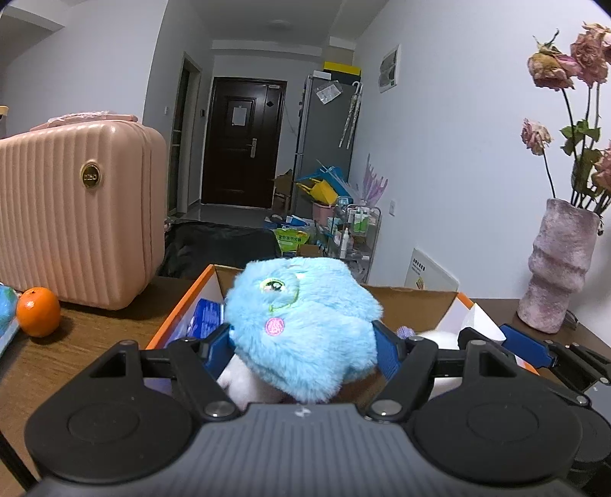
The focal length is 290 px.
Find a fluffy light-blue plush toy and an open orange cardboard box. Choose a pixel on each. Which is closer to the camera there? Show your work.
Fluffy light-blue plush toy: pixel (302, 317), depth: about 12.8 cm
Open orange cardboard box: pixel (183, 306), depth: about 23.6 cm
Depths: 12.8 < 23.6
Answer: fluffy light-blue plush toy
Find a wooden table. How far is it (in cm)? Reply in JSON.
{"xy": [76, 352], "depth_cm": 22.5}
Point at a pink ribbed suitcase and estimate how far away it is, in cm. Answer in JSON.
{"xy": [76, 214], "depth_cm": 24.5}
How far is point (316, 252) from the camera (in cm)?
221.9
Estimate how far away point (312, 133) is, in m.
2.657
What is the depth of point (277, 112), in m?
4.113
